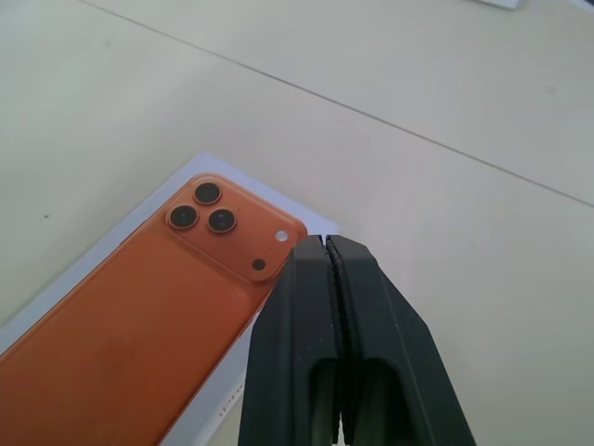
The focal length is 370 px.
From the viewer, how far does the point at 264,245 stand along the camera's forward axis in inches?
6.29

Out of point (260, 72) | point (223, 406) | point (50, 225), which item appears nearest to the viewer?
point (223, 406)

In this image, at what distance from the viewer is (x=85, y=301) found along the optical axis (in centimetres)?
14.6

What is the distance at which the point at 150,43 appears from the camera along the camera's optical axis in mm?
259

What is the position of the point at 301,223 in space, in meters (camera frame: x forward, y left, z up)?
(0.169, -0.004, 0.000)

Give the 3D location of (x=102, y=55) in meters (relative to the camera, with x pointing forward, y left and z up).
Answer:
(0.250, 0.131, 0.115)

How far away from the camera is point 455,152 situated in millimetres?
209

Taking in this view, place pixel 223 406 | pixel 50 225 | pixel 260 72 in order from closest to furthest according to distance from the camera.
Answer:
pixel 223 406 → pixel 50 225 → pixel 260 72

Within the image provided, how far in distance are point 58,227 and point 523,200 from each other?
23.6cm

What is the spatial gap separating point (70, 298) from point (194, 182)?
73 millimetres

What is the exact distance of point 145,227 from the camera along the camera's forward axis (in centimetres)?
16.5

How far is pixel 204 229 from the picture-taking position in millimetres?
164

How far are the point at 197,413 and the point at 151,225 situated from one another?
0.270 feet

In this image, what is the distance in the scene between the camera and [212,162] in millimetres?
195

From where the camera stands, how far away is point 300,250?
8.2 centimetres

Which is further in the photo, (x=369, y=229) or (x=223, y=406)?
(x=369, y=229)

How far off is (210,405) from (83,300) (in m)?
0.068

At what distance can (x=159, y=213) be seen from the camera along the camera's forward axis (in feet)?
0.554

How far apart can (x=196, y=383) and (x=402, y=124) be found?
0.177 metres

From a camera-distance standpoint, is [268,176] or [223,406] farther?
[268,176]

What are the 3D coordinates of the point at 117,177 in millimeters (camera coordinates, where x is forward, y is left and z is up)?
(189, 91, 23)

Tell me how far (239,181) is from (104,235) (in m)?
0.068

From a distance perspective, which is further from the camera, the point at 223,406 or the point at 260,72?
the point at 260,72
